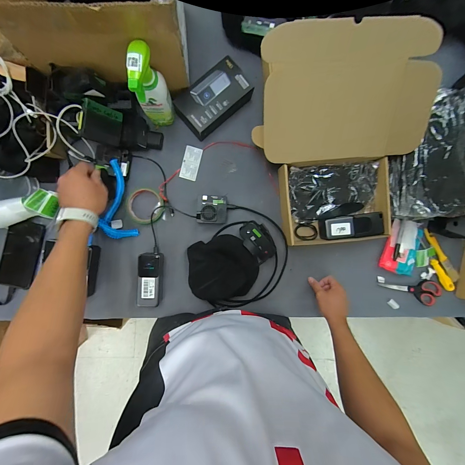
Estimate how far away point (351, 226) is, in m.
0.623
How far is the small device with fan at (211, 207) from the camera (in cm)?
62.2
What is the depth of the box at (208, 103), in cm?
60.9
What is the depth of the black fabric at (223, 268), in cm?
62.9
